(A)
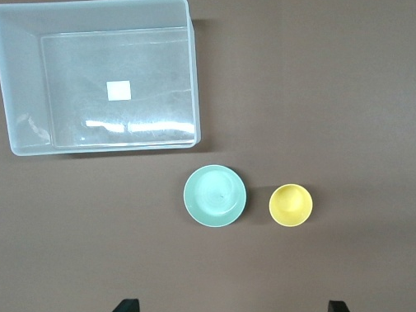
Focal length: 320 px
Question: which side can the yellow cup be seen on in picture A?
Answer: Right.

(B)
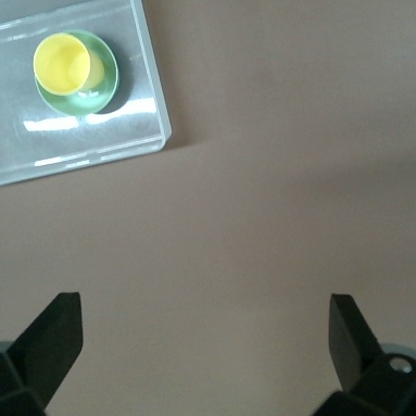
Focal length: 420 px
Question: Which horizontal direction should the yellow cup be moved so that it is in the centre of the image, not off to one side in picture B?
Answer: Right.

